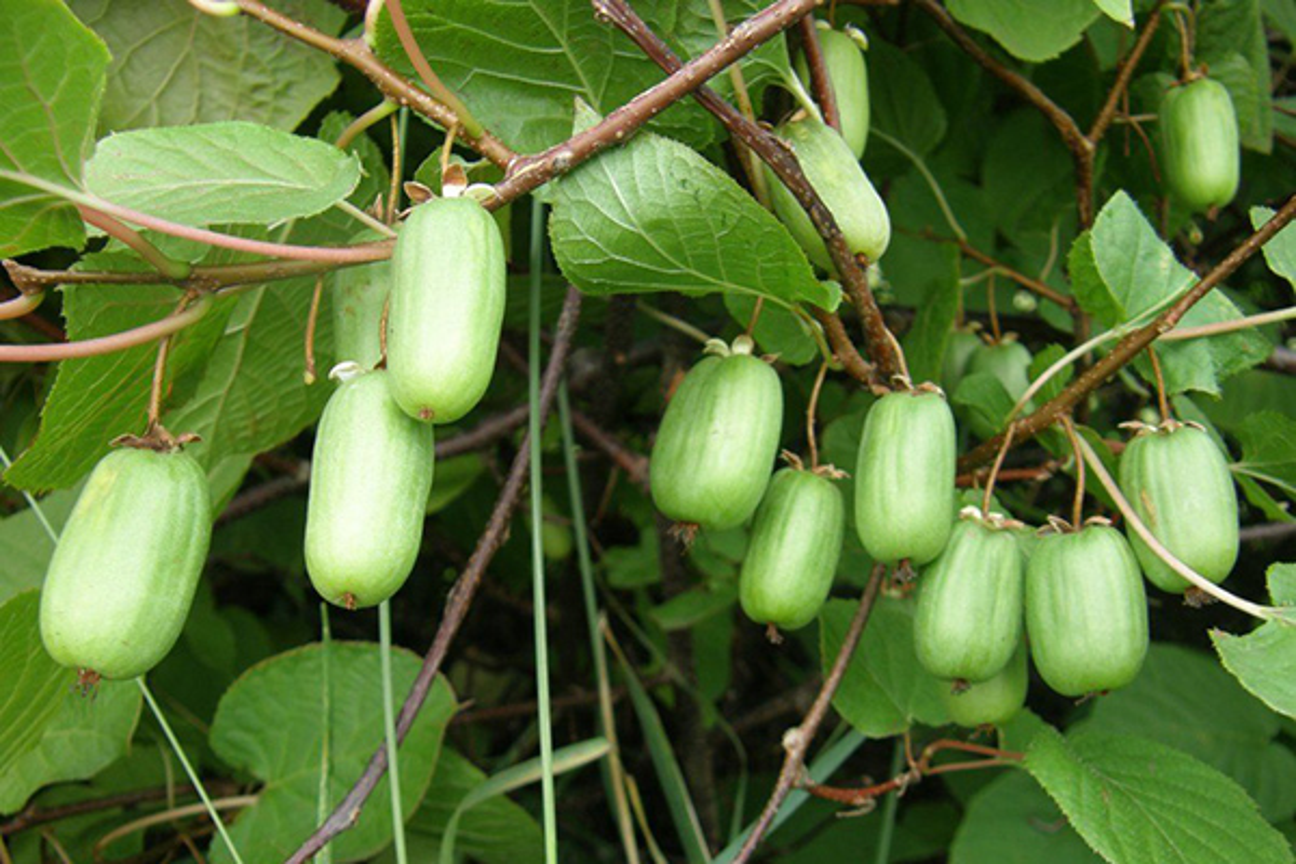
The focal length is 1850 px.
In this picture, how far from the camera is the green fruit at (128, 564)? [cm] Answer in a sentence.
The range from the camera to the green fruit at (128, 564) is 22.2 centimetres.
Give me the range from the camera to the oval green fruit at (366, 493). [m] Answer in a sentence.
The range from the camera to the oval green fruit at (366, 493) is 0.220 metres.
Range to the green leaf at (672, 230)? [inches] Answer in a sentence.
The green leaf at (672, 230) is at a depth of 9.4 inches.
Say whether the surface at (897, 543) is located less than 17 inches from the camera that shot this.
Yes.
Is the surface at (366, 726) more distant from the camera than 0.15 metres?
Yes.
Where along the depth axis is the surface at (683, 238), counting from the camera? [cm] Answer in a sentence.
Measured from the camera, the surface at (683, 238) is 24.1 centimetres away.
